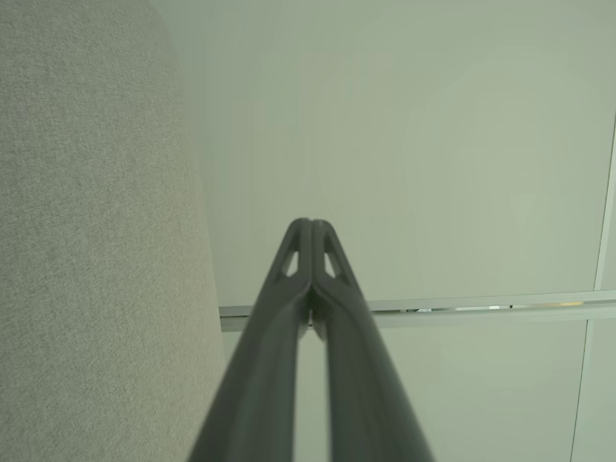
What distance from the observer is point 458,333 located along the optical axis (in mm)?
984

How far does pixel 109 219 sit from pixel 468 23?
0.850m

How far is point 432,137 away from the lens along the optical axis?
0.849 metres

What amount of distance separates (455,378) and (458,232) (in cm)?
41.7

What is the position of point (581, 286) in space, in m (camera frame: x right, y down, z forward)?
(0.717, 0.145, 0.951)

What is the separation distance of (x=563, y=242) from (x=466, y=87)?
0.468 m

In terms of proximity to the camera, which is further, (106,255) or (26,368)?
(106,255)

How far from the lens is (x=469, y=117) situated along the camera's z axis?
0.837 metres

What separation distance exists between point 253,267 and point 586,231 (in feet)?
2.796

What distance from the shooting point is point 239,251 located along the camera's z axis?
92.3 centimetres

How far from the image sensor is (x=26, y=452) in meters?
0.201

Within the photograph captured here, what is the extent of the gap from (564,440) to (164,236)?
129.0 centimetres

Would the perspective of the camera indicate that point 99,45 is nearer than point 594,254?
Yes

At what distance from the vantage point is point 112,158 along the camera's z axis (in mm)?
288

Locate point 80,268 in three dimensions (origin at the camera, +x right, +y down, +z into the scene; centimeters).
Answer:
(-15.8, 2.6, 24.7)

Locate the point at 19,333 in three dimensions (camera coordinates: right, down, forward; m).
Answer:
(-0.163, 0.058, 0.197)

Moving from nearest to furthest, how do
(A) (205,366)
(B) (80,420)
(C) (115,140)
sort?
(B) (80,420)
(C) (115,140)
(A) (205,366)

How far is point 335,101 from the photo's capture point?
82.9 centimetres

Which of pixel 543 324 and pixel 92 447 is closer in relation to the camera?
pixel 92 447

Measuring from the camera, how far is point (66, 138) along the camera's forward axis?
23.5 centimetres

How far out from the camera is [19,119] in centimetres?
19.9

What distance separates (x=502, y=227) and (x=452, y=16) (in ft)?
1.683

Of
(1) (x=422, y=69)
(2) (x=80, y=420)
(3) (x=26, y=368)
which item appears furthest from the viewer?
(1) (x=422, y=69)
